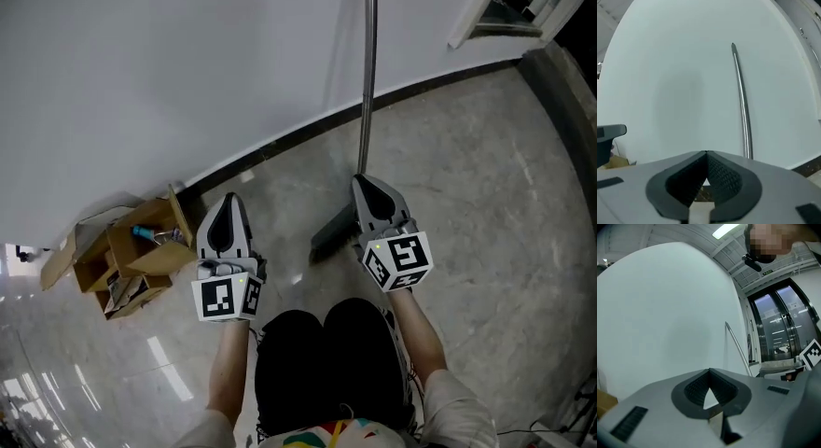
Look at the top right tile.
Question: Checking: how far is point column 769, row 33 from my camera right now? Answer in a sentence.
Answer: Point column 769, row 33 appears at a camera distance of 36.7 cm.

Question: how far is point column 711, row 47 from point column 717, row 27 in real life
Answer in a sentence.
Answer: As the crow flies, point column 717, row 27 to point column 711, row 47 is 15.0 cm.

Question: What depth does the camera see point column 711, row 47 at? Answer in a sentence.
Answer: Point column 711, row 47 sits 39.2 cm from the camera.

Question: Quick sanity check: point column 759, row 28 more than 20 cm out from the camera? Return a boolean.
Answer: true

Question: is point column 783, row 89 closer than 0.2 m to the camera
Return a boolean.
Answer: false

